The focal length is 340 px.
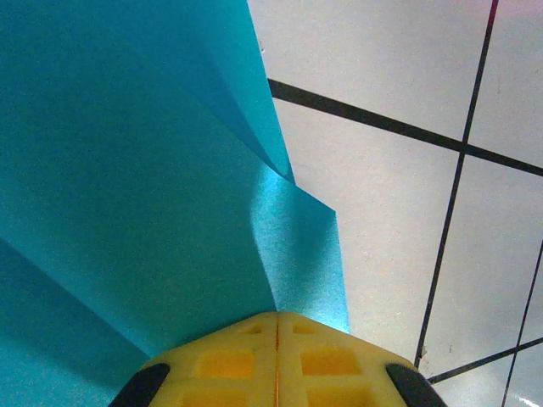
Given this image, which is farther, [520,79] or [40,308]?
[520,79]

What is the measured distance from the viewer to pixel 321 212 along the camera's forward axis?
0.090 meters

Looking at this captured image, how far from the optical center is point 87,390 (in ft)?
0.224

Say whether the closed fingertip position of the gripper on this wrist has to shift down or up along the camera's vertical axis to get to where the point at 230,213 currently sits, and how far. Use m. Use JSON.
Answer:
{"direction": "up", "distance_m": 0.032}

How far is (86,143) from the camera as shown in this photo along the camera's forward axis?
6.0 cm

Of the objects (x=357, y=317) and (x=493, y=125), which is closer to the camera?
(x=357, y=317)

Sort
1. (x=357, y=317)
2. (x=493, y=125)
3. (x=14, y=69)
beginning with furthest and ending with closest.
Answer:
(x=493, y=125), (x=357, y=317), (x=14, y=69)

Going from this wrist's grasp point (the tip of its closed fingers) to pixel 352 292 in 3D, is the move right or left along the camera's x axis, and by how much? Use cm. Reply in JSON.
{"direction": "right", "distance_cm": 2.5}

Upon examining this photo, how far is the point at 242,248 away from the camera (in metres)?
0.080

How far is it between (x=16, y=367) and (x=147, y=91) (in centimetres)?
5.7

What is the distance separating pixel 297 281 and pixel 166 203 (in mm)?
41

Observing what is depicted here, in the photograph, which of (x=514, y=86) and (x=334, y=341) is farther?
(x=514, y=86)

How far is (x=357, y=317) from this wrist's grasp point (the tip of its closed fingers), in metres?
0.034

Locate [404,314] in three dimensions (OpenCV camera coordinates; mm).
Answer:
(51, 41, 127)

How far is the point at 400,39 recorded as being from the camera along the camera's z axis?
3.95 inches

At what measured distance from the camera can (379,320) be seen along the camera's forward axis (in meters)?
0.119

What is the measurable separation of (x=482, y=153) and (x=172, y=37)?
127 millimetres

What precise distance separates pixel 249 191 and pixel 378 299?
68 mm

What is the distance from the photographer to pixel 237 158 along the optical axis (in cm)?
7.5

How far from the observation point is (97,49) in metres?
0.059

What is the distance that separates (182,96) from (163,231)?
0.028 meters

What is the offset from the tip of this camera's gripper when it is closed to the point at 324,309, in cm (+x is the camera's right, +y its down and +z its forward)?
(1.5, -0.4, 0.5)

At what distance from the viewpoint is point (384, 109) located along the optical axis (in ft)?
0.335

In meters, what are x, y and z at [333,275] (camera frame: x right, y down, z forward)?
(0.018, 0.020, 0.098)

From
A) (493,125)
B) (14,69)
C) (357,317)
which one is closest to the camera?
(14,69)

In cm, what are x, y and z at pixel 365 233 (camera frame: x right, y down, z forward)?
(3.0, 0.9, 10.7)
